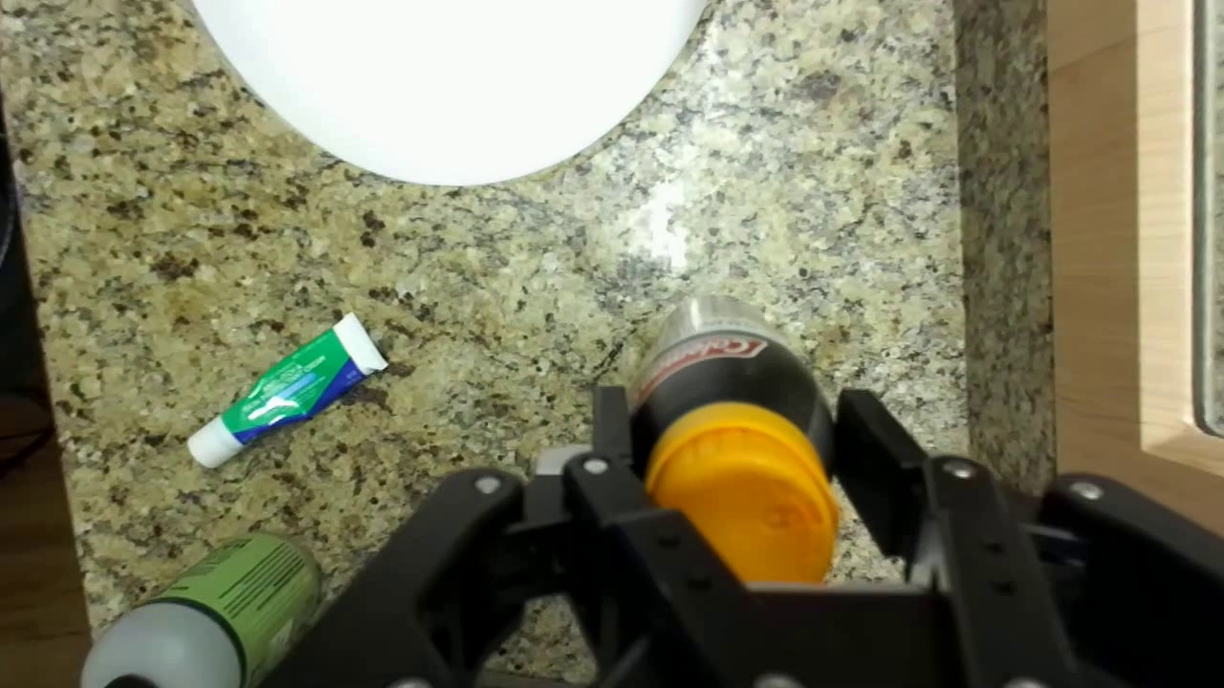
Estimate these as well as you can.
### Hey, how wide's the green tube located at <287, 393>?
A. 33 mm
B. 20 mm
A.

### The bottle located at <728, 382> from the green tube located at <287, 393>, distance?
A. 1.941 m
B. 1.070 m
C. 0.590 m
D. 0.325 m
D.

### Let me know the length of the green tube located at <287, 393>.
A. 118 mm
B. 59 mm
A.

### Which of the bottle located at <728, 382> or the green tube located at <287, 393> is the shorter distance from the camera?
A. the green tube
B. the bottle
B.

